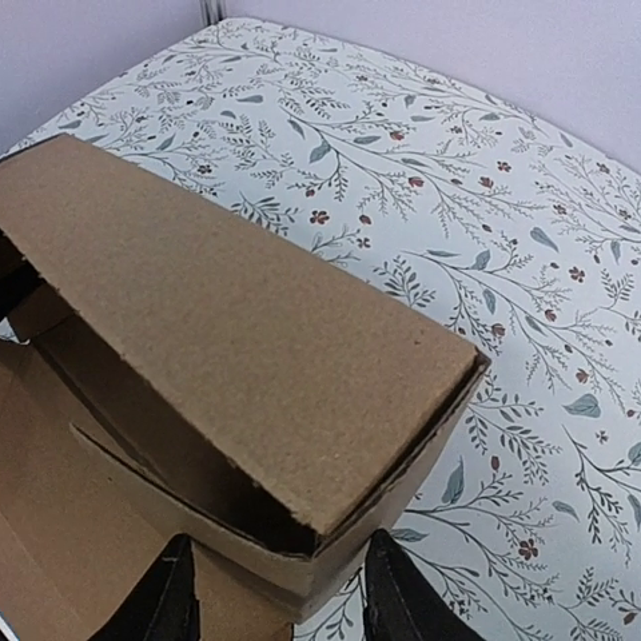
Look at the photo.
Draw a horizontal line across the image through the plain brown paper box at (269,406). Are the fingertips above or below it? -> Below.
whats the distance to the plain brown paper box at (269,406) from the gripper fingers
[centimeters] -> 4.5 centimeters.
